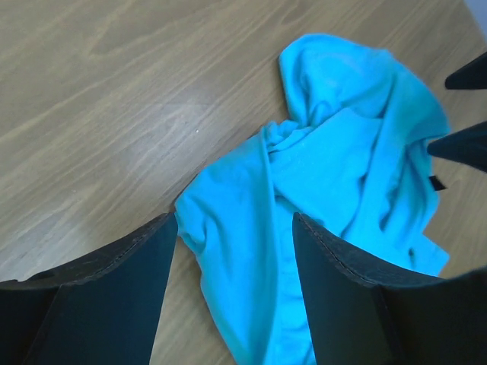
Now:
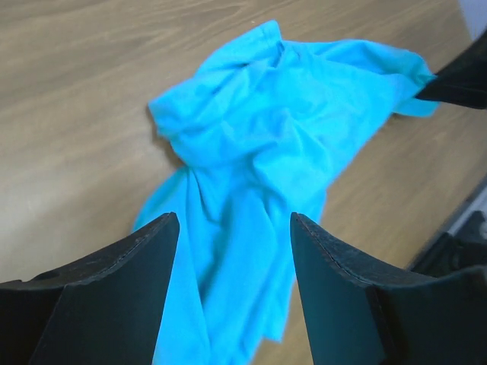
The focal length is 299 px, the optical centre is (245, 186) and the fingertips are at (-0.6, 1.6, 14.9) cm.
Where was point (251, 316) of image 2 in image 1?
out of view
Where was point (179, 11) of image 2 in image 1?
[91, 162]
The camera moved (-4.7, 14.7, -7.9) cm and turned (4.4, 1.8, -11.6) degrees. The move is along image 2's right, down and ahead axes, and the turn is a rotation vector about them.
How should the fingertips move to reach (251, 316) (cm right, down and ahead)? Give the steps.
In image 1: out of view, so can't triangulate
Depth ≈ 26.3 cm
Right of the camera = (x − centre x) × depth / focal length = (251 − 245) × 26.3 / 299 = 0.5 cm
Down from the camera = (y − centre y) × depth / focal length = (316 − 186) × 26.3 / 299 = 11.4 cm
Offset = (right, down, depth) − fingertips = (0.5, 11.4, 26.3) − (-0.6, 1.6, 14.9) = (1.1, 9.8, 11.4) cm
Between the fingers? no
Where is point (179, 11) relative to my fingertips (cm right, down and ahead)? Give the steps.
In image 1: (91, 162)
Lens distortion: small
With the camera's turn undone = (91, 162) rotated by (-4.4, -1.8, 11.6) degrees = (86, 153)
Shift in y = 153 − 11 = 142 px
Pixels from centre = 153 − 186 = -33 px
Depth = (focal length × move down − pixels from centre × move ahead) / shift = (299 × 14.7 − (-33) × (-7.9)) / 142 = (4395.3 − 260.7) / 142 = 4134.6 / 142 = 29.1 cm
Right of the camera ≈ -6.5 cm
Down from the camera ≈ -17.2 cm
Offset = (right, down, depth) − fingertips = (-6.5, -17.2, 29.1) − (-0.6, 1.6, 14.9) = (-5.9, -18.8, 14.2) cm
Between the fingers? no
